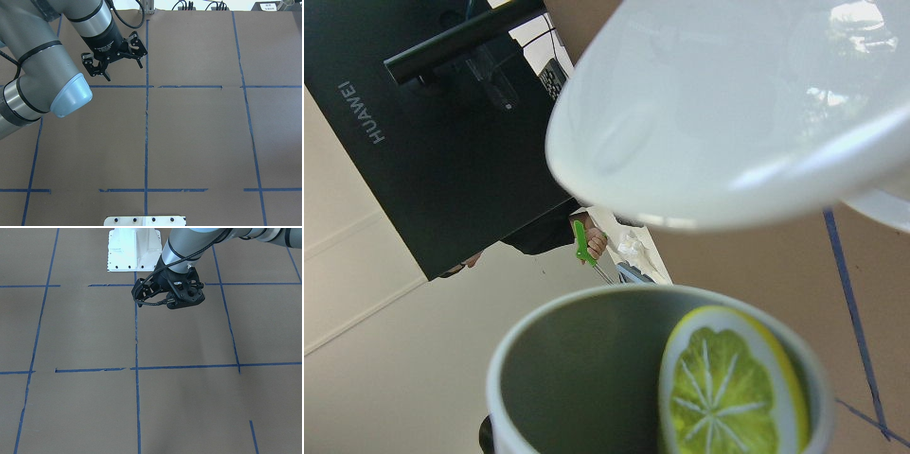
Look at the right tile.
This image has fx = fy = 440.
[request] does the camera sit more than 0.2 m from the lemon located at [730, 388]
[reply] No
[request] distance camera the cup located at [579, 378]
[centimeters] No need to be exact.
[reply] Roughly 15 cm.
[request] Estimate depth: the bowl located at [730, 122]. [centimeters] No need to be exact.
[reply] It's 9 cm away.
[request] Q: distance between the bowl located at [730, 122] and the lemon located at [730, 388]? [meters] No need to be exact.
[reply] It comes to 0.08 m.
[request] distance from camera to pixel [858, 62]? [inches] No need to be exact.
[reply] Estimated at 3 in.
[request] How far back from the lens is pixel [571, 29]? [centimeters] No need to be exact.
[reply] The depth is 60 cm.
